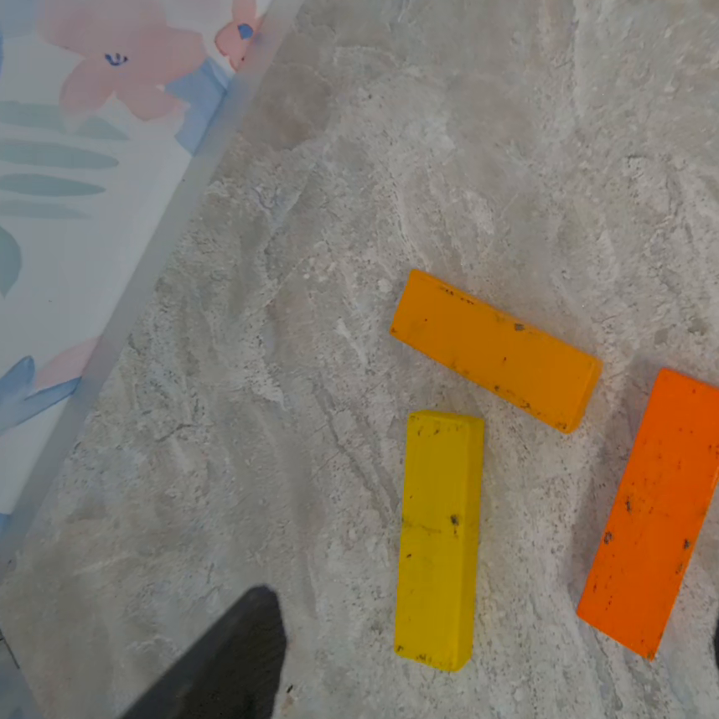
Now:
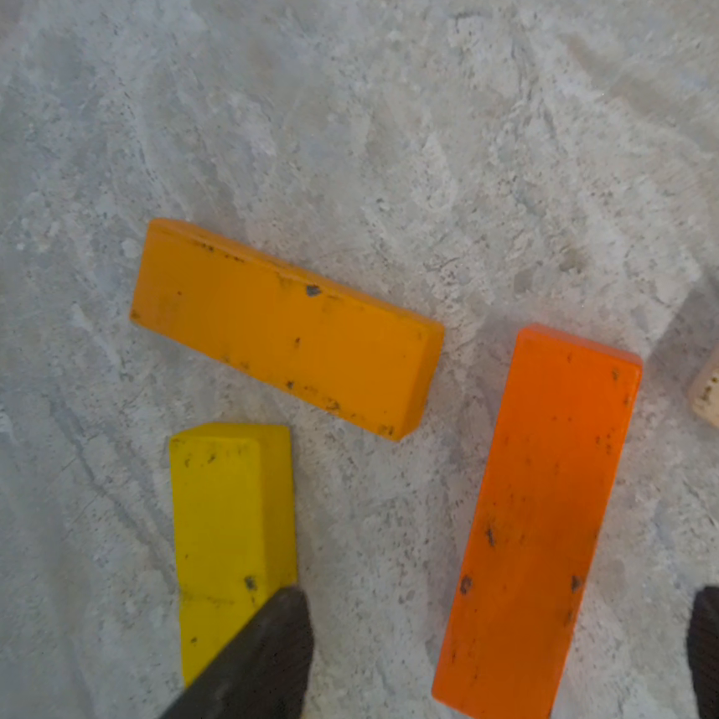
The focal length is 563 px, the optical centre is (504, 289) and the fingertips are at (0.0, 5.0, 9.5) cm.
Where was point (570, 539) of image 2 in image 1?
[685, 515]
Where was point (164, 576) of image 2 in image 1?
[380, 514]
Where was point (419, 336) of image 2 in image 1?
[589, 365]
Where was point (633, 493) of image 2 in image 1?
out of view
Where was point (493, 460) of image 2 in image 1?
[633, 454]
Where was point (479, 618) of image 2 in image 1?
[616, 561]
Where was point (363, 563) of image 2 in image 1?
[527, 521]
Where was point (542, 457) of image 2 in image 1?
[669, 455]
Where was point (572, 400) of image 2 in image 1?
[694, 419]
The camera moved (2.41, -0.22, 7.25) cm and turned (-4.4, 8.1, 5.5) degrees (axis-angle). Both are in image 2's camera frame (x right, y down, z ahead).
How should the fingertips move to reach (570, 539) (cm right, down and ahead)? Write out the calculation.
Same point in image 1: (685, 515)
Lens distortion: small
Without the rotation = (685, 515) rotated by (4.4, -8.1, -5.5) degrees = (614, 446)
Shift in y = 446 − 539 = -93 px
Pixels from centre = 446 − 289 = 157 px
Depth = (focal length × move down − pixels from centre × move ahead) / shift = (563 × (-0.22) − 157 × 7.25) / (-93) = (-123.86 − 1138.25) / (-93) = -1262.11 / (-93) = 13.6 cm
Right of the camera ≈ 1.6 cm
Down from the camera ≈ 5.6 cm
Offset = (right, down, depth) − fingertips = (1.6, 5.6, 13.6) − (0.0, 5.0, 9.5) = (1.6, 0.6, 4.1) cm
Between the fingers? no
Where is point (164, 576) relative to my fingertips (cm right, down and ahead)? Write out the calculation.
Same point in image 1: (380, 514)
Lens distortion: small
Without the rotation = (380, 514) rotated by (4.4, -8.1, -5.5) degrees = (319, 488)
Shift in x = 319 − 164 = 155 px
Pixels from centre = 319 − 504 = -185 px
Depth = (focal length × move right − pixels from centre × move ahead) / shift = (563 × 2.41 − (-185) × 7.25) / 155 = (1356.83 − (-1341.25)) / 155 = 2698.08 / 155 = 17.4 cm
Right of the camera ≈ -10.5 cm
Down from the camera ≈ 8.3 cm
Offset = (right, down, depth) − fingertips = (-10.5, 8.3, 17.4) − (0.0, 5.0, 9.5) = (-10.5, 3.3, 7.9) cm
Between the fingers? no
